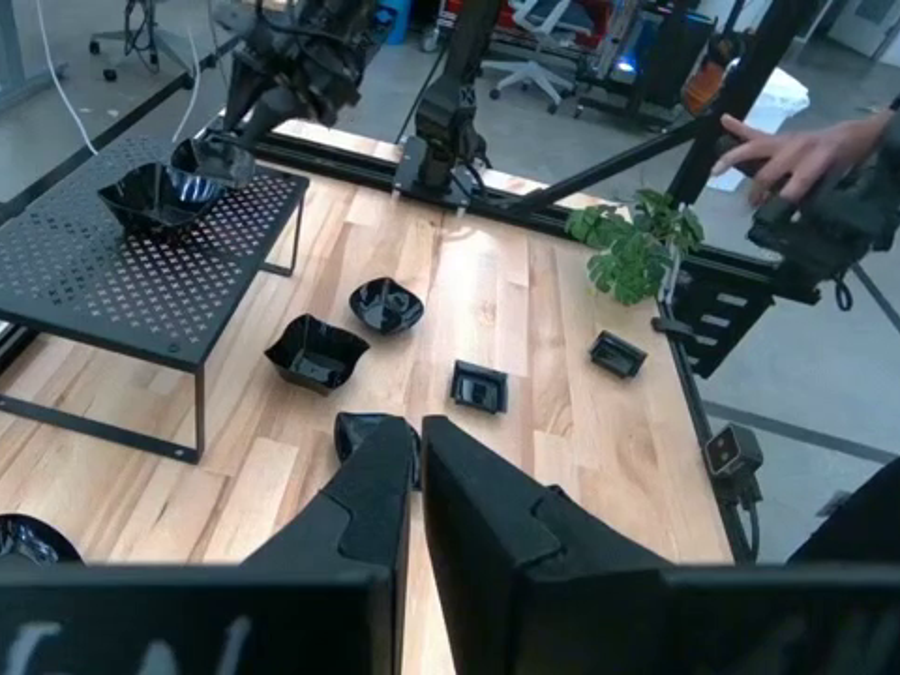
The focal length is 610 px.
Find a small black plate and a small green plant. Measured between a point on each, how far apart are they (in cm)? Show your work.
Small black plate: at (317, 349), depth ≈ 63.9 cm
Small green plant: at (644, 244), depth ≈ 81.1 cm
Offset across the image ≈ 44.7 cm
Depth offset = 81.1 − 63.9 = 17.2 cm
Straight-line distance = √(offset across the image² + depth offset²) = √(44.7² + 17.2²) = 47.9 cm
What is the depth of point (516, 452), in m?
0.62
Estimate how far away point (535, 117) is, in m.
3.62
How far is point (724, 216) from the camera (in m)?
3.13
